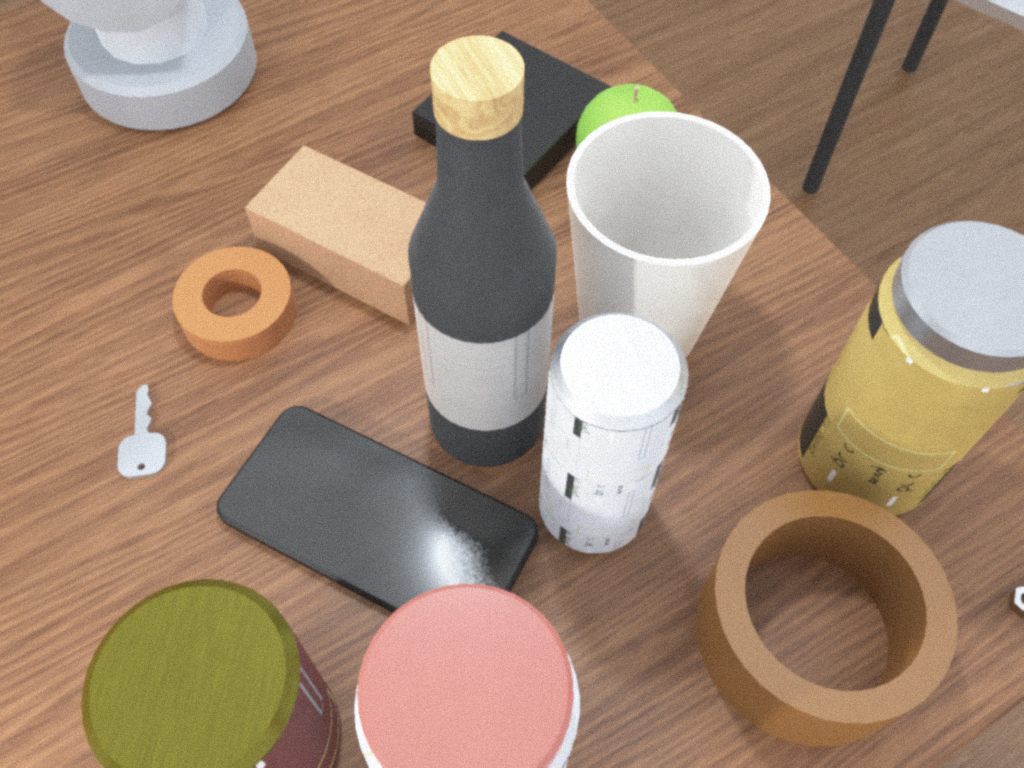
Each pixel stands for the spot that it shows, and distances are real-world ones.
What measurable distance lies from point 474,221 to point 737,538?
0.18 metres

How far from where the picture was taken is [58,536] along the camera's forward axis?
1.560 ft

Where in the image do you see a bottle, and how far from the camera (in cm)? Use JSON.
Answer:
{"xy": [482, 263], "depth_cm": 36.4}

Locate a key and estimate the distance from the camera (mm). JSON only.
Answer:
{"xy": [142, 444], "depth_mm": 497}

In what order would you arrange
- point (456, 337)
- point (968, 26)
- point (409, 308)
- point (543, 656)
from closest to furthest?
point (543, 656), point (456, 337), point (409, 308), point (968, 26)

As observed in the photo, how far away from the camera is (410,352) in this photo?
1.742ft

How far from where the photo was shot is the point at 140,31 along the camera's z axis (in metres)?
0.56

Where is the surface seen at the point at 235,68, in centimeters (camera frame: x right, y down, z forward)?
(-17.2, -19.7, 60.9)

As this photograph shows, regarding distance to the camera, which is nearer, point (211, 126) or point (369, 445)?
point (369, 445)

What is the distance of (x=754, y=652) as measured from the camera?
40.1 centimetres

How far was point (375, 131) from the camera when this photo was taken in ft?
2.02

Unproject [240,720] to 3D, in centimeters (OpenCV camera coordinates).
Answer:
(-9.1, 11.2, 32.6)

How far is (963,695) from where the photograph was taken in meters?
0.44

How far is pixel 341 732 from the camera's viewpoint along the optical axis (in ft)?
1.40

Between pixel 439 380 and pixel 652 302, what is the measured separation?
104mm

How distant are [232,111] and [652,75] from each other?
0.27 m

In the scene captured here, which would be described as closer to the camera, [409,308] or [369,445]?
[369,445]

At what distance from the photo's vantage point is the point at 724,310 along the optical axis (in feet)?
1.79

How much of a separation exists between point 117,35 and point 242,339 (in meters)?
0.21
